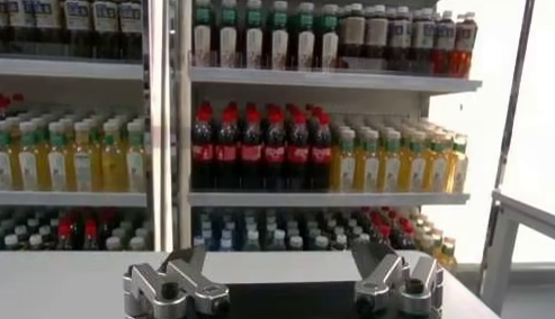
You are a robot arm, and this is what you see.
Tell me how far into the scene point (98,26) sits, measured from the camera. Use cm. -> 101.0
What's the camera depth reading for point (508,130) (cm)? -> 103.5
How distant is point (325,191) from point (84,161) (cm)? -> 71.0
